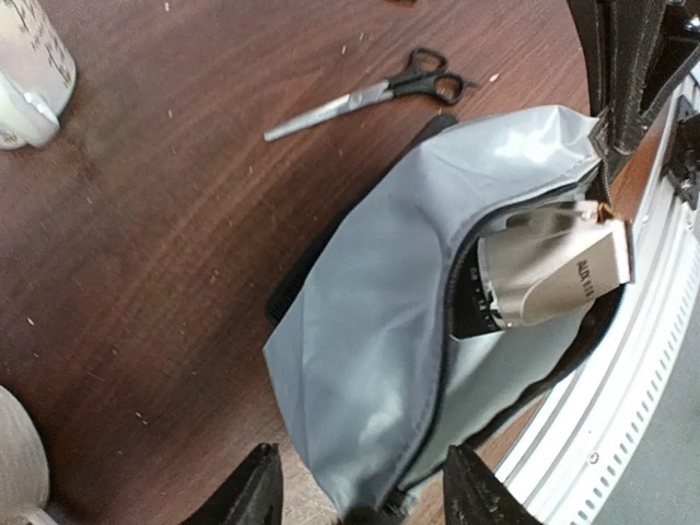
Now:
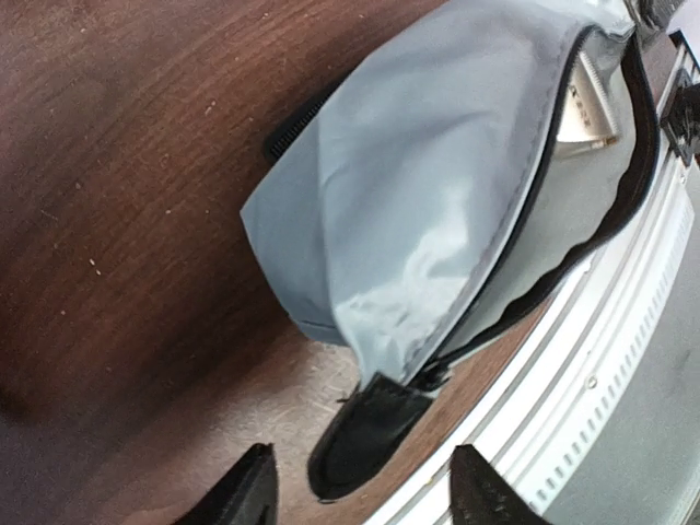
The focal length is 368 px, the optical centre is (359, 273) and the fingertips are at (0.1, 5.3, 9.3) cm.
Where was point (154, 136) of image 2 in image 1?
[171, 307]
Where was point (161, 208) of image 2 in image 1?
[188, 370]
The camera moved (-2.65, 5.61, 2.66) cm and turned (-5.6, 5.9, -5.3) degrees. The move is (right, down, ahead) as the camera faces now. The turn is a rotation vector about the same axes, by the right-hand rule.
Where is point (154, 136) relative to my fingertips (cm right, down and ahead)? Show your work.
In image 1: (171, 307)
Lens distortion: too large to triangulate
Depth ≈ 14.9 cm
Right of the camera ≈ -9.8 cm
Down from the camera ≈ -6.5 cm
Offset = (right, down, depth) − fingertips = (-9.8, -6.5, 14.9) − (0.1, 5.3, 9.3) = (-9.9, -11.8, 5.6) cm
Between the fingers? no
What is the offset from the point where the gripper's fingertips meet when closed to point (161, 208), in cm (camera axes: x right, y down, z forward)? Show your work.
In image 1: (188, 370)
Lens distortion: too large to triangulate
Depth ≈ 15.1 cm
Right of the camera ≈ -9.1 cm
Down from the camera ≈ -3.0 cm
Offset = (right, down, depth) − fingertips = (-9.1, -3.0, 15.1) − (0.1, 5.3, 9.3) = (-9.2, -8.3, 5.8) cm
Between the fingers? no
